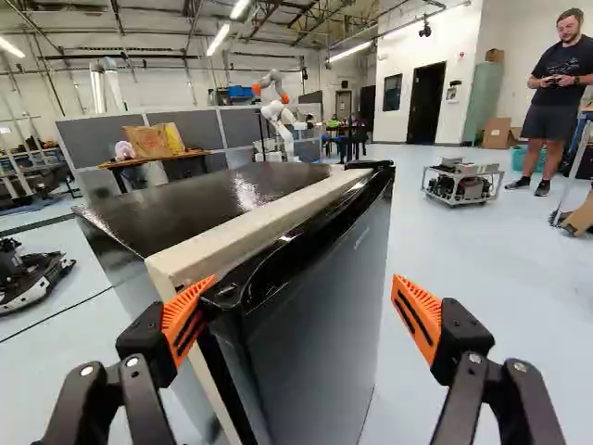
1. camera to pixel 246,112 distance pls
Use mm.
That's 2991 mm.
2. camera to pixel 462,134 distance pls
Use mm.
That's 5856 mm.
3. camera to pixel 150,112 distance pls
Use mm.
That's 2301 mm.
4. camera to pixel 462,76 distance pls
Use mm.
That's 5448 mm.
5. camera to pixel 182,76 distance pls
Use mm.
That's 5783 mm.
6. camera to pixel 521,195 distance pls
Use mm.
That's 2454 mm.
